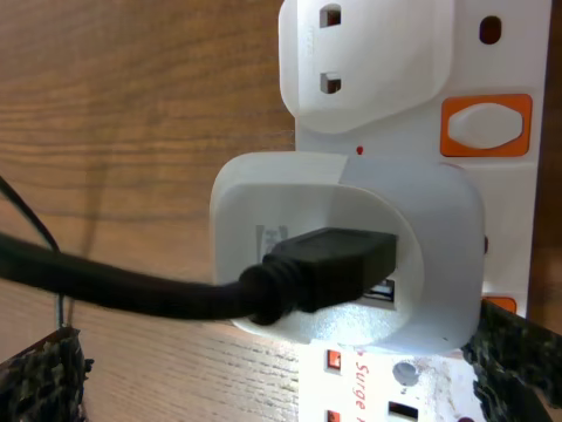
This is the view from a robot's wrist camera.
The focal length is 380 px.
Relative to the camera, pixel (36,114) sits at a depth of 8.5 in.
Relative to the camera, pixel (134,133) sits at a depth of 7.2 in.
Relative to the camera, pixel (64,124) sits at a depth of 8.1 in.
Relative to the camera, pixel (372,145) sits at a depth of 4.3 in.
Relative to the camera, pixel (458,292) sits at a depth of 3.1 in.
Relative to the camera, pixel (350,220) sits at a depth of 3.1 in.
